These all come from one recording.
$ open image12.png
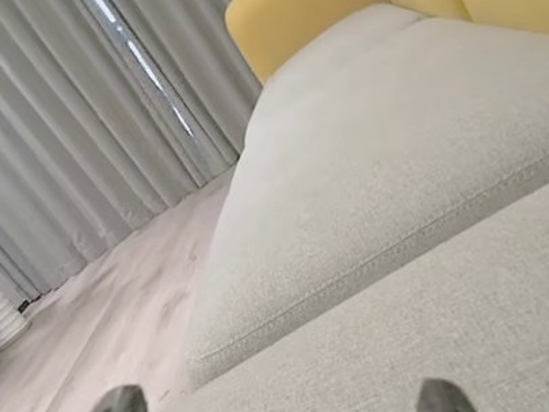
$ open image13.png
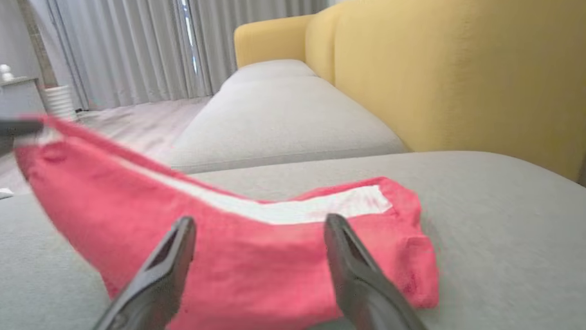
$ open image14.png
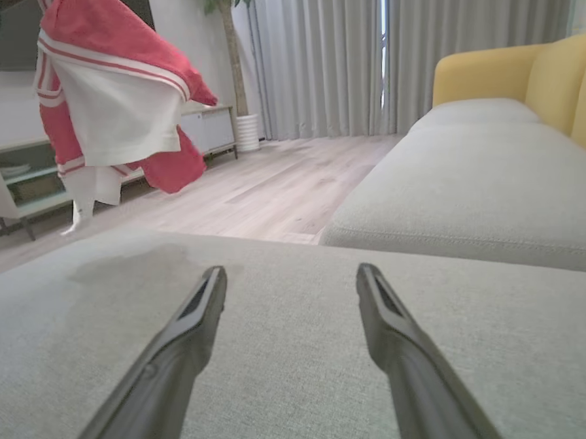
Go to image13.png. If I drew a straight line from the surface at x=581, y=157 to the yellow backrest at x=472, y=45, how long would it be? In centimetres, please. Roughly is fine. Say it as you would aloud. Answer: Thirty-two centimetres.
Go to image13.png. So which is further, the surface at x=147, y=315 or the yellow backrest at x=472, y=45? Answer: The yellow backrest at x=472, y=45.
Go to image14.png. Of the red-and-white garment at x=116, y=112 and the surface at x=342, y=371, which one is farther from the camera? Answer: The red-and-white garment at x=116, y=112.
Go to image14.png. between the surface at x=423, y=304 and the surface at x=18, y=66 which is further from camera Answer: The surface at x=18, y=66.
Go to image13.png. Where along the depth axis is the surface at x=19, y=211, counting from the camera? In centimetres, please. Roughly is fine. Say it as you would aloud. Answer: Thirty-nine centimetres.
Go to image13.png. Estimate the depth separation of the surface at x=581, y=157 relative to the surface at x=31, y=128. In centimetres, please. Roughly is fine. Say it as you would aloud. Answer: Forty-six centimetres.
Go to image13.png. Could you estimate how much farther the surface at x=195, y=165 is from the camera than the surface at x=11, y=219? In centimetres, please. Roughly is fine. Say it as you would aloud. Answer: Twenty-eight centimetres.
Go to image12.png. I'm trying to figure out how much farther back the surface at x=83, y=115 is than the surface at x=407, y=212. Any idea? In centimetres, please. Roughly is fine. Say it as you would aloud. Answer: Three hundred twenty-three centimetres.
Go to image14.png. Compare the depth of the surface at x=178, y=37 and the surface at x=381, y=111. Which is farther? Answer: The surface at x=381, y=111.
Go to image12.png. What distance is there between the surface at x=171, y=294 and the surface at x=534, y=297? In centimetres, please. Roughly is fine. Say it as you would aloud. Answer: Two hundred eight centimetres.
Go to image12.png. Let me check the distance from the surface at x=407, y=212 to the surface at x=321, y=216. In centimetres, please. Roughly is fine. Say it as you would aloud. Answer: Eleven centimetres.
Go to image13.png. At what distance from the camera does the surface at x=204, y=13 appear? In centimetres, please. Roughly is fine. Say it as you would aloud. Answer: Three hundred forty-five centimetres.
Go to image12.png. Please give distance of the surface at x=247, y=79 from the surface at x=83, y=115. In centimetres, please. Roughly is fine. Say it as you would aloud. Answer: Ninety-three centimetres.
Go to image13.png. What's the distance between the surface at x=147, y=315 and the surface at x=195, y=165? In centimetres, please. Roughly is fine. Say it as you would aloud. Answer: Sixty-one centimetres.
